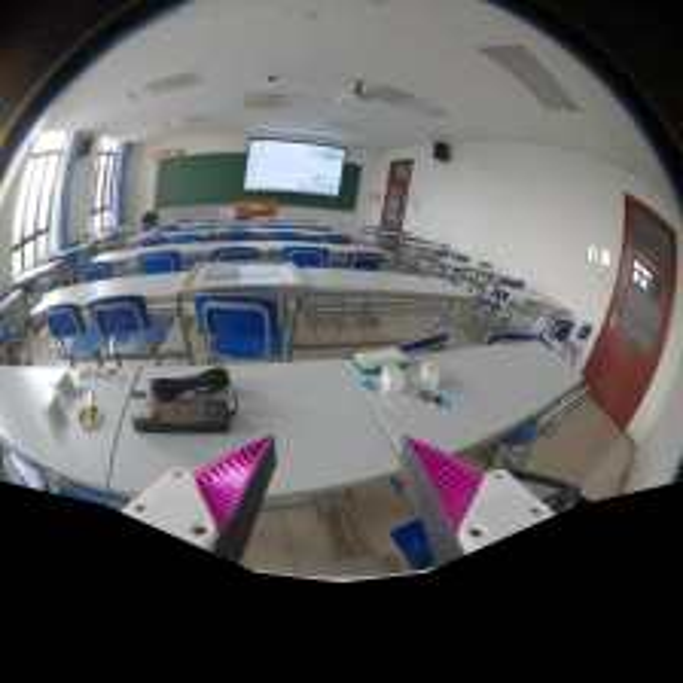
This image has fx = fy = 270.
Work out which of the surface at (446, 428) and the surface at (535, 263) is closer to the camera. surface at (446, 428)
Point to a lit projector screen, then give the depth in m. (300, 169), 5.780 m
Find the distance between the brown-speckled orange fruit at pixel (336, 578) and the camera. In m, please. Brown-speckled orange fruit not visible
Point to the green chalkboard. (202, 181)
